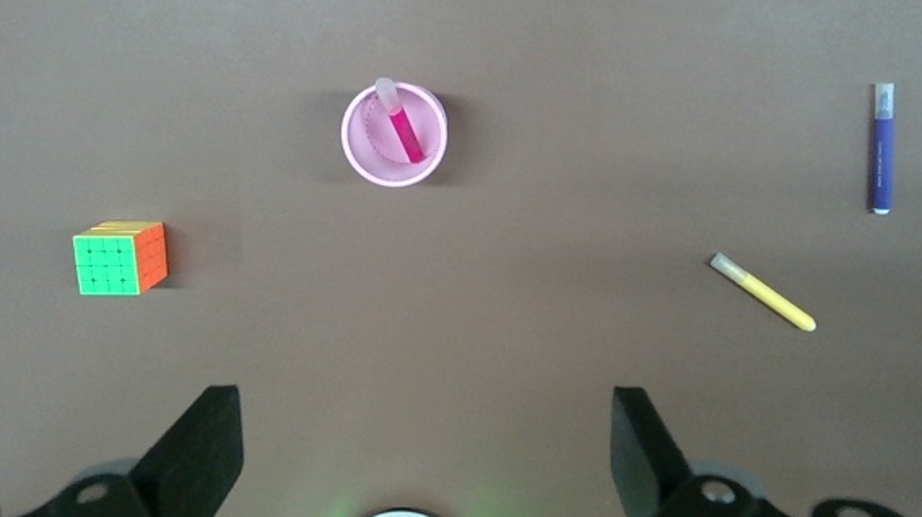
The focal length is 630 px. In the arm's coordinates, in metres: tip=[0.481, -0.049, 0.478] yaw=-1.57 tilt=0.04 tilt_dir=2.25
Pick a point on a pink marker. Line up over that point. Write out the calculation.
Pink marker: pixel (384, 85)
Spot straight below the gripper: (473, 194)
Offset right in the picture ≈ -0.067 m
Offset up in the picture ≈ 0.106 m
Picture right, in the arm's axes = (cos(yaw), sin(yaw)) = (cos(-1.57), sin(-1.57)) = (0.001, -1.000)
Picture up, in the arm's axes = (-sin(yaw), cos(yaw)) = (1.000, 0.001)
Move = offset right × picture right + offset up × picture up = -0.067 × (0.001, -1.000) + 0.106 × (1.000, 0.001) = (0.106, 0.067) m
Goal = tip + move = (0.481, -0.049) + (0.106, 0.067) = (0.587, 0.018) m
Distance to move = √(0.106² + 0.067²) = 0.125 m
Lined up before moving (within 0.02 m)? 0.125 ≥ 0.02, so no
